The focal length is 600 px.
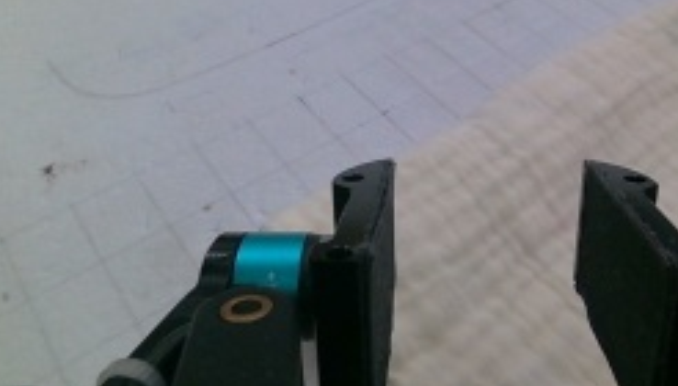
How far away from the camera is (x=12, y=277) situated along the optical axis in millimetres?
166

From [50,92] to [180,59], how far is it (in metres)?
0.04

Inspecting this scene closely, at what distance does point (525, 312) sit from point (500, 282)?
1.1cm

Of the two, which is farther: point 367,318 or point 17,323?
point 17,323

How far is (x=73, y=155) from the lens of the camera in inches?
7.58

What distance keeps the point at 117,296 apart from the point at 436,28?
5.67 inches

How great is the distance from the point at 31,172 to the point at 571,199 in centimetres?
16.0

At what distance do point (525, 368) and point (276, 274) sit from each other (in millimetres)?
85

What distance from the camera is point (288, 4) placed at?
237mm

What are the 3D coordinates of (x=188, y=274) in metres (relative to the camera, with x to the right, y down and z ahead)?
(-0.038, 0.021, 0.163)

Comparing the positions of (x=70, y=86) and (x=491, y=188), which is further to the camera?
(x=70, y=86)

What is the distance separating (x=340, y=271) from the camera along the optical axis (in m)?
0.07

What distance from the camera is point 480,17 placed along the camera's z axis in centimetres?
22.9

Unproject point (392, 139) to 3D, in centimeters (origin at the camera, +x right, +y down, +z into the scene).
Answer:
(1.8, -1.7, 19.0)

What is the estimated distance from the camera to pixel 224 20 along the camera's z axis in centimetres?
23.2

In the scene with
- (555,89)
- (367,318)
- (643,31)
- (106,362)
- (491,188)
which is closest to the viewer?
(367,318)

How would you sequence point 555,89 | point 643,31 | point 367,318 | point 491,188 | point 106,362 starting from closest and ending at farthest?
point 367,318
point 106,362
point 491,188
point 555,89
point 643,31

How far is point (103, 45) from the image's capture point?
22.5 cm

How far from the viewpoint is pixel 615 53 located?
0.702 ft

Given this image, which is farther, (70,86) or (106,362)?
(70,86)

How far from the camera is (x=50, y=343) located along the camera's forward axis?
0.503 ft

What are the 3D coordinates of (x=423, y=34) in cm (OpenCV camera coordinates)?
(3.2, -6.0, 22.3)

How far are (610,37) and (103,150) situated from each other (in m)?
0.18
